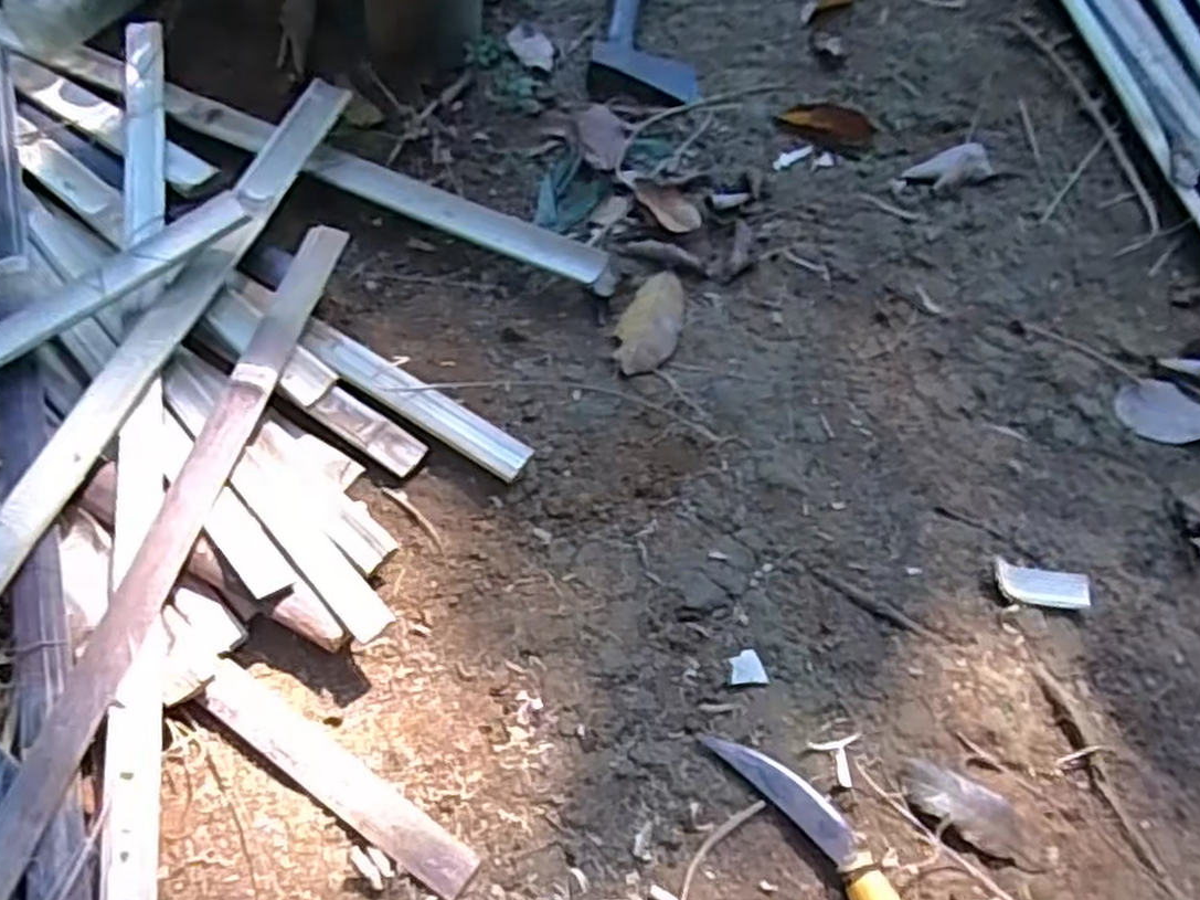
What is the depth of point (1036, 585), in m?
0.663
